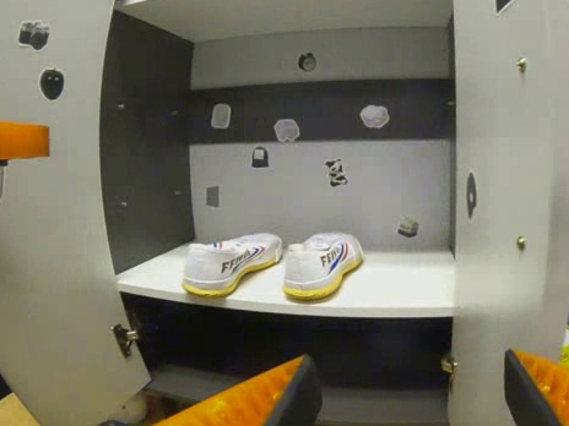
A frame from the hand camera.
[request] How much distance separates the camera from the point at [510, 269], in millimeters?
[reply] 182 mm.
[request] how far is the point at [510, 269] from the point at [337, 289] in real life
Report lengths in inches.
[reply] 13.1 in.
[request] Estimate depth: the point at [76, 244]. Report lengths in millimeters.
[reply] 463 mm.
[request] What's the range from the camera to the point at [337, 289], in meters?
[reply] 0.501 m.
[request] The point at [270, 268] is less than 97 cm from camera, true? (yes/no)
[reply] Yes.
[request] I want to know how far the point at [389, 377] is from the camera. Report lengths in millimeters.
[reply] 547 mm.
